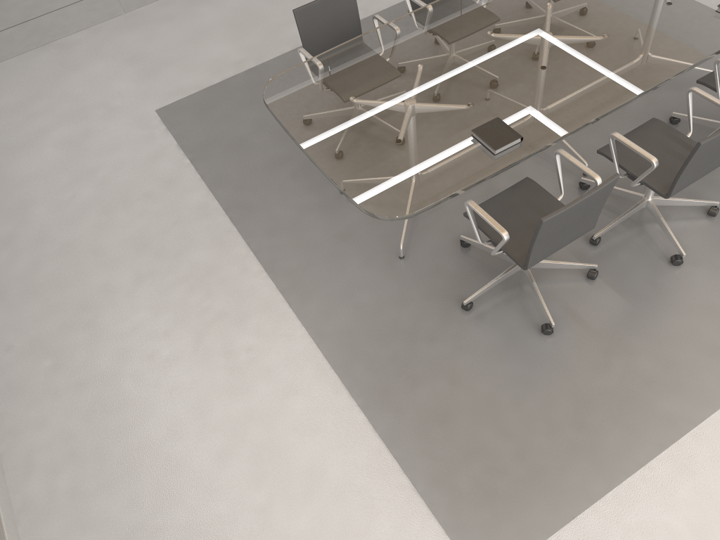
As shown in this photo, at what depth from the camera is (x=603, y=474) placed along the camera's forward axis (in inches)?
104

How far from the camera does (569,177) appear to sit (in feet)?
12.2

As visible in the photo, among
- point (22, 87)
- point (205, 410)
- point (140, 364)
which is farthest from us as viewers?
point (22, 87)

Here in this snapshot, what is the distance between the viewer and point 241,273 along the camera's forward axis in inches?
139

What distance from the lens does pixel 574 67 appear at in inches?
125

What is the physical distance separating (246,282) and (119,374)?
82 cm

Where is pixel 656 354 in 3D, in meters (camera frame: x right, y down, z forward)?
(1.40, 0.40, 2.94)

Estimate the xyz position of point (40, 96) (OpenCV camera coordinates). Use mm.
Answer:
(-2499, -1356, 4877)

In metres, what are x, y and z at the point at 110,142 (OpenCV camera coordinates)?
(-1.77, -0.90, 4.42)

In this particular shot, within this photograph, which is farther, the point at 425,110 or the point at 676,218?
the point at 676,218

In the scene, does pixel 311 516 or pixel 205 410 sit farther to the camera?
pixel 205 410

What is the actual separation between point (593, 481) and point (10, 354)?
2999 millimetres

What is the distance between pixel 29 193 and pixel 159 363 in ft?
5.92

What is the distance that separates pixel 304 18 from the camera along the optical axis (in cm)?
375

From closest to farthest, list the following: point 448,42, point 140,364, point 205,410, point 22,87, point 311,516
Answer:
point 311,516 → point 205,410 → point 140,364 → point 448,42 → point 22,87

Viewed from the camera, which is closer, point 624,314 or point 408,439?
point 408,439

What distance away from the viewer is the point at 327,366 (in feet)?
10.2

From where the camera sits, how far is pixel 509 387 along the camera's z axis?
2924mm

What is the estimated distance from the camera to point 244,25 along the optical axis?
5.19 metres

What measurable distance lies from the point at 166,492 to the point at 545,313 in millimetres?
1962

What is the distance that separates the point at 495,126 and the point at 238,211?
1.69 metres

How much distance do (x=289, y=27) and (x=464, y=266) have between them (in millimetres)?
2835

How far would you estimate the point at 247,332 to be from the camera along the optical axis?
328cm
